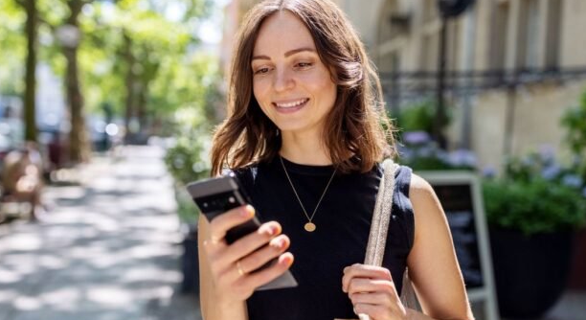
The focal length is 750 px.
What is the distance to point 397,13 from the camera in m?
14.3

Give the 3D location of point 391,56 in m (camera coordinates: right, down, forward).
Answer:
(2.05, -2.17, 15.70)

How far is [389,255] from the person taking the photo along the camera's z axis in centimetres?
166

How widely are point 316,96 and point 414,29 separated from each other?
1216 cm

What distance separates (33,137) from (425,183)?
16945mm

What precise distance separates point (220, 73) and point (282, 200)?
12.3 m

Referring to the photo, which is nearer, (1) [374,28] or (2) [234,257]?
(2) [234,257]

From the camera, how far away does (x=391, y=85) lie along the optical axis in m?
11.0

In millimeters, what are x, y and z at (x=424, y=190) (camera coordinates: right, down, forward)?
(306, 70, 1746)

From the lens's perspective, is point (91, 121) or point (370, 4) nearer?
point (370, 4)

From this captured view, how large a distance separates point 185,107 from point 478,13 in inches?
176

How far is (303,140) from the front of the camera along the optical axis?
180 cm

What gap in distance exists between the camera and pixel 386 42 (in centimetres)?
1562

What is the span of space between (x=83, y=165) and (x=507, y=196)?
20.4 meters

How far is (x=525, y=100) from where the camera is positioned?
30.0 feet

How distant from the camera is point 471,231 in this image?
5.47 meters

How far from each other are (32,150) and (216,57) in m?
35.1

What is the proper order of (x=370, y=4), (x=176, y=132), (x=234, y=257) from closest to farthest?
(x=234, y=257) → (x=176, y=132) → (x=370, y=4)

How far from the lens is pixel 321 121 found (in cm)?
179

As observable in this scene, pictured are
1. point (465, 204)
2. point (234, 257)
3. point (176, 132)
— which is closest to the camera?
point (234, 257)

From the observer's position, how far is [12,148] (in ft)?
60.1

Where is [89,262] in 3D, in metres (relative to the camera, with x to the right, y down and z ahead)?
(-2.45, 1.24, 8.99)
